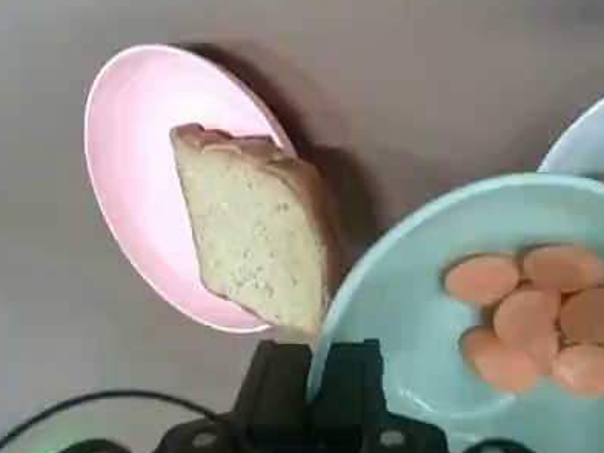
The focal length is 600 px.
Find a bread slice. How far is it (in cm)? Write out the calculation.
Location: (262, 215)
Endpoints: (244, 138), (285, 327)
Span in pixels = sqrt((285 - 244)**2 + (327 - 138)**2) = 193 px
Physical span ~ 11.1 cm
Depth = focal length * physical span / span in pixels = 600 * 11.1 / 193 = 34.5 cm
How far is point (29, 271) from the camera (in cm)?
61.7
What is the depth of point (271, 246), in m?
0.329
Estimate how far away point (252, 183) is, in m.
0.322
